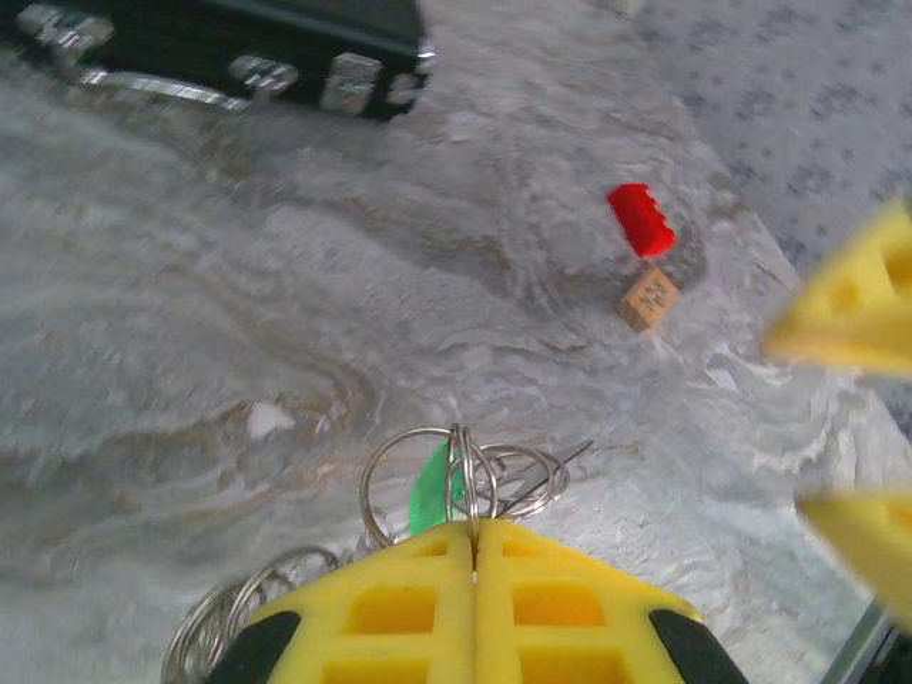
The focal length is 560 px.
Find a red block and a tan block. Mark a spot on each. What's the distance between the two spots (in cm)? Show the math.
Red block: pixel (641, 217), depth ≈ 47.3 cm
Tan block: pixel (649, 299), depth ≈ 43.5 cm
Difference across the image ≈ 7.3 cm
Depth difference = 47.3 − 43.5 = 3.8 cm
Distance = √(difference across the image² + depth difference²) = √(7.3² + 3.8²) = 8.2 cm
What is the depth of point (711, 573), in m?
0.364
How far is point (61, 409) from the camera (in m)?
0.234
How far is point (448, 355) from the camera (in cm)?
34.0
